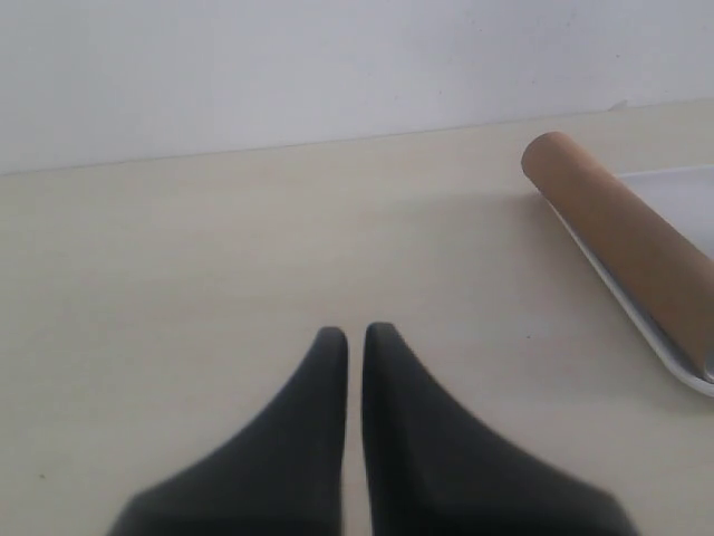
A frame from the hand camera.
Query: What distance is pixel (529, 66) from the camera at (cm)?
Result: Around 64.3 centimeters
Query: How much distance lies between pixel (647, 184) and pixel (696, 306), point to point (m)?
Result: Around 0.220 meters
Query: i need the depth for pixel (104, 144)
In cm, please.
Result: Around 65.8 centimeters
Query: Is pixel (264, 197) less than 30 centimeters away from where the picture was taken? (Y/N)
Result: N
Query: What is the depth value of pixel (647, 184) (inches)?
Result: Around 20.3 inches
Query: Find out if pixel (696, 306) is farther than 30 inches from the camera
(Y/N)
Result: N
